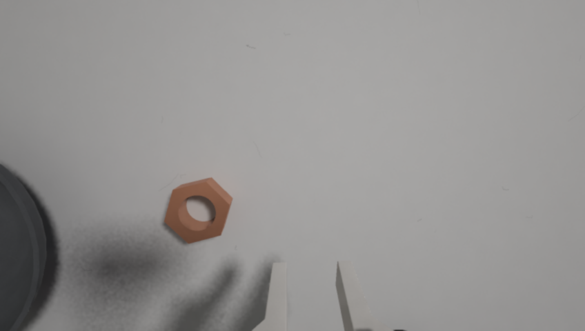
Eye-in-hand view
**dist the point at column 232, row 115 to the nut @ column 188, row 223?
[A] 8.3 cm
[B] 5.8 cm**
A

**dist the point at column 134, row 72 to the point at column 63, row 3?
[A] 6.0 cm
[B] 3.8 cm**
A

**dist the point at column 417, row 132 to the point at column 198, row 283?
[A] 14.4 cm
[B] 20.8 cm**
B

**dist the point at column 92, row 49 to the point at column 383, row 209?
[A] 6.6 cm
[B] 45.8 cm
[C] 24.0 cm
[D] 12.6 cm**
C

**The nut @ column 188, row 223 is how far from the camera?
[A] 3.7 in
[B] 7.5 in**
B

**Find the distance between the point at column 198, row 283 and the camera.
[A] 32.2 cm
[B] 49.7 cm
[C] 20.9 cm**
C

